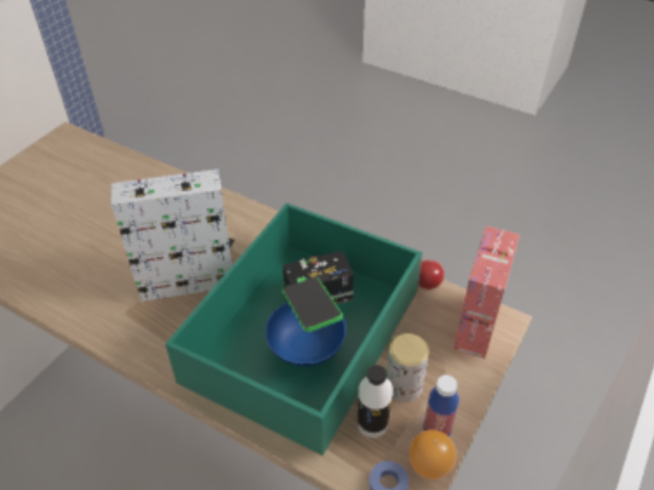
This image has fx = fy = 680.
Measured from the camera, the phone at (312, 304) is 1.2 m away.
The nearer to the camera, of the bottle at (374, 402) and the spot at pixel (246, 360), is the bottle at (374, 402).
The distance between the lens and the can at (407, 367) is 1.1 m.
The distance between the lens and the spot at pixel (2, 428) is 2.0 m.
